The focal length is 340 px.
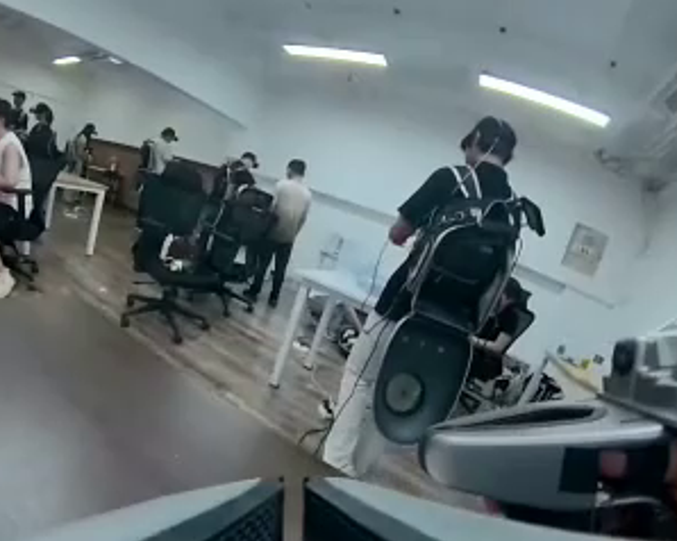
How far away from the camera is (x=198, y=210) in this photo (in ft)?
7.755

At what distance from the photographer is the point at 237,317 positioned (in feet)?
9.987

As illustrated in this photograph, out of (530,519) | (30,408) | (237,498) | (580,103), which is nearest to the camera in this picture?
(237,498)

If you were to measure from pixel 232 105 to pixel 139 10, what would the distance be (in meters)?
1.899

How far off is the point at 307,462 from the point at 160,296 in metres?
2.547

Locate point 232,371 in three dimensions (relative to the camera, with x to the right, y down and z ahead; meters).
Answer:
(-0.683, 0.652, 2.090)

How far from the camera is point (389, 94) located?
4373 millimetres

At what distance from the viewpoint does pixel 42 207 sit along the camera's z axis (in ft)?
6.380

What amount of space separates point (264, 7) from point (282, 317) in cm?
364.6

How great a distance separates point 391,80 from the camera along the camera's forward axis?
169.83 inches

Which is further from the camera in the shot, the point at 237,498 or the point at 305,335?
the point at 305,335

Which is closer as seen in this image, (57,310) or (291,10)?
(57,310)

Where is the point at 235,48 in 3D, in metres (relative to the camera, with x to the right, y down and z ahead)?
(-1.318, -3.032, 4.181)

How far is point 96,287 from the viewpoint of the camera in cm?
240.4

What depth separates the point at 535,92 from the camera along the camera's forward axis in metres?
2.758

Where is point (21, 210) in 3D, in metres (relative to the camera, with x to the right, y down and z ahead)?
(-2.071, -0.469, 1.745)

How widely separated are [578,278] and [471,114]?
2.348 m

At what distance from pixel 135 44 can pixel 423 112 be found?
341.3cm

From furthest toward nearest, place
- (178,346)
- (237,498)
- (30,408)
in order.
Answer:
1. (178,346)
2. (30,408)
3. (237,498)

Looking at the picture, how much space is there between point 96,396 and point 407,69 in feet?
15.140

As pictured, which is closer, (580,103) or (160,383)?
(160,383)

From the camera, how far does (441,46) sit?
3.393 m

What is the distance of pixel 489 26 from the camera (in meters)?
2.869
